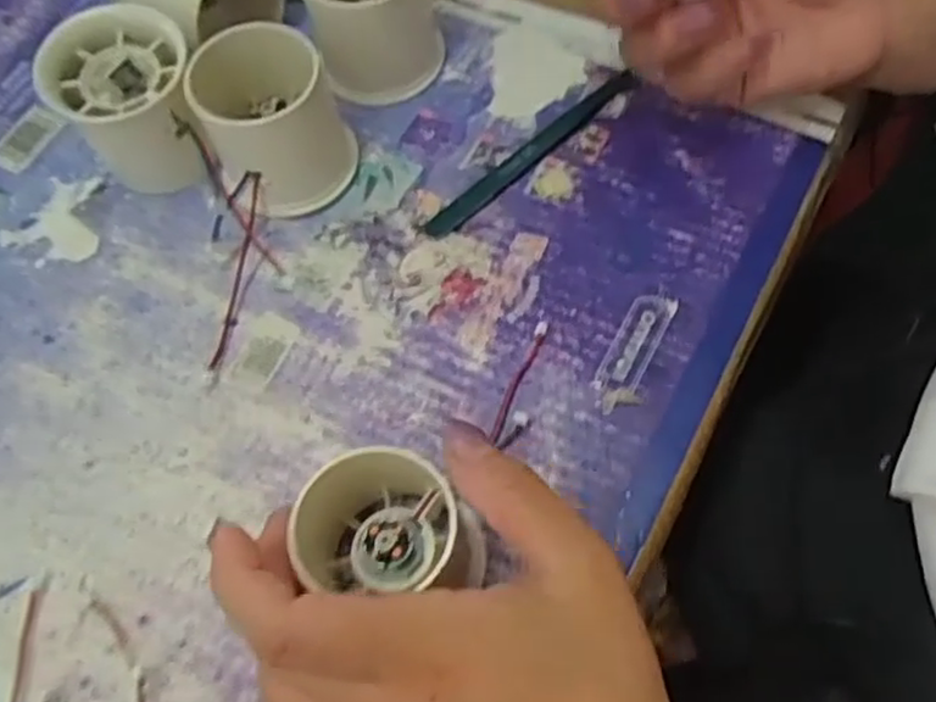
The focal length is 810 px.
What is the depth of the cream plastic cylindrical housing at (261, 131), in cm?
32.8
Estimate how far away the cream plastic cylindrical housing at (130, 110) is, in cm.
33.1
